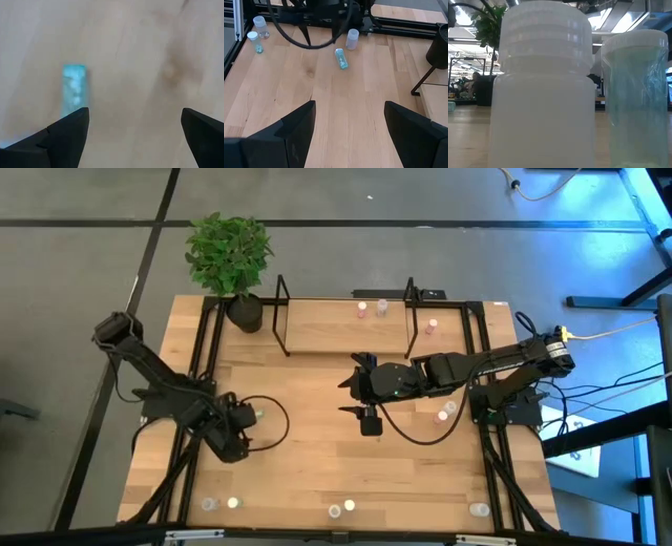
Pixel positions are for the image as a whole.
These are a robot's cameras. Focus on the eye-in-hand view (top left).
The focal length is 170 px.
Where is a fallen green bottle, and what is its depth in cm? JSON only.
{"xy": [74, 91], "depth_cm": 18.1}
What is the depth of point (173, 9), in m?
0.180
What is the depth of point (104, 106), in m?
0.181
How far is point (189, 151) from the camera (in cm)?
17.8
